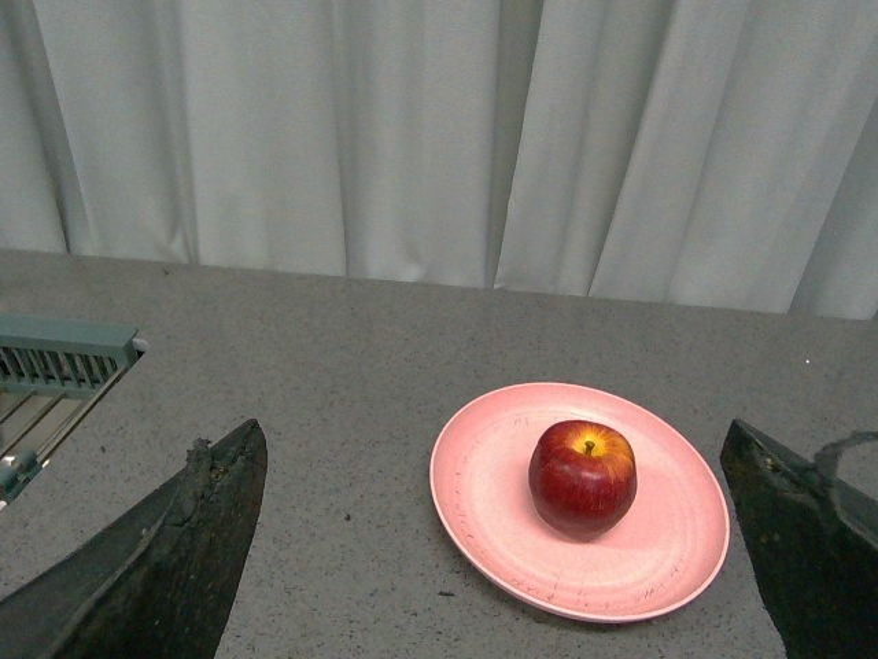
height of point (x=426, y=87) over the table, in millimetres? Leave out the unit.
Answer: 250
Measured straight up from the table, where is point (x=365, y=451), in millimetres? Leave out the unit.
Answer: 0
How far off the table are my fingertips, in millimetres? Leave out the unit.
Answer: 278
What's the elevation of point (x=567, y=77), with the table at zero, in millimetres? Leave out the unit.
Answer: 272
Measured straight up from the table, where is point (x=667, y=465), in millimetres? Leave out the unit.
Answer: 16
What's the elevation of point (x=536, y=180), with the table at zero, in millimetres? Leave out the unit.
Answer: 159
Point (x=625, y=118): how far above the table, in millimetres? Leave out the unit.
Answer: 233
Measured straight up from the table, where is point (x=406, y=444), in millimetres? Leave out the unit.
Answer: 0
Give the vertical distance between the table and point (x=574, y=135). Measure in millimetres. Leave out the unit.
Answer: 212
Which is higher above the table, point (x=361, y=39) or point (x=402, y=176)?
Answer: point (x=361, y=39)
